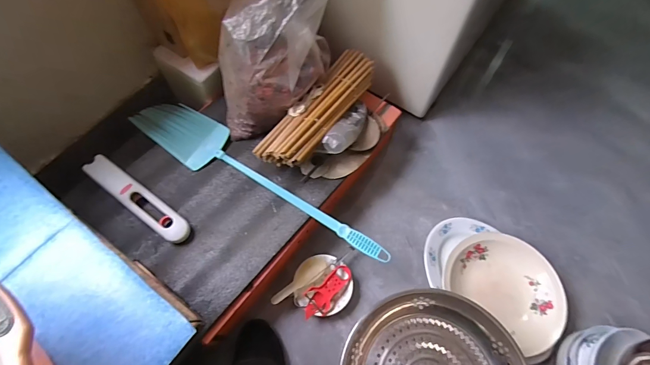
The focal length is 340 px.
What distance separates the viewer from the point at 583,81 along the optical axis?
40.15 inches

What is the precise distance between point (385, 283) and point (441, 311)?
0.14 meters

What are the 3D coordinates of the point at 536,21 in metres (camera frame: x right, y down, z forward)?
(0.723, -0.554, 1.174)

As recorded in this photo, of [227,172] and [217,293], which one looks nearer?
[217,293]

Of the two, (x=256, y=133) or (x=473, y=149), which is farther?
(x=473, y=149)

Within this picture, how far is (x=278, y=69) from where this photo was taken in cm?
63.7

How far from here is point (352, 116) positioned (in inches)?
28.01

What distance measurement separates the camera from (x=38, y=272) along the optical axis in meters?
0.42

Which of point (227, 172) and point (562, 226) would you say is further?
point (562, 226)

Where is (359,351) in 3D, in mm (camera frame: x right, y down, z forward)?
(57, 275, 556)

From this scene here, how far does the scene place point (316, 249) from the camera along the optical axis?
751 millimetres

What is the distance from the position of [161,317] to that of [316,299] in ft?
1.05

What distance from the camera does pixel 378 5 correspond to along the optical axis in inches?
28.38

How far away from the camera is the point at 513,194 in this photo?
80.8 centimetres

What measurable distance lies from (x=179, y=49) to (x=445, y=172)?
2.178ft

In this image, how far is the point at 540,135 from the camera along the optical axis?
2.888ft

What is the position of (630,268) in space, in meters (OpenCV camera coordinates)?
(0.671, 0.189, 0.754)

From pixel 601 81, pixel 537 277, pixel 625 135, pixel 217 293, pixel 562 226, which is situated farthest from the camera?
pixel 601 81

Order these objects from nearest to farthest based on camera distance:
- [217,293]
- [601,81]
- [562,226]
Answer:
1. [217,293]
2. [562,226]
3. [601,81]

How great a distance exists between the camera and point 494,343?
55.9cm

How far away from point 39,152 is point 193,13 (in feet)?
1.32

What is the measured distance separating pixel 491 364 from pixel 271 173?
51.3 centimetres

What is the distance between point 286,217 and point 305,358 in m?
0.27
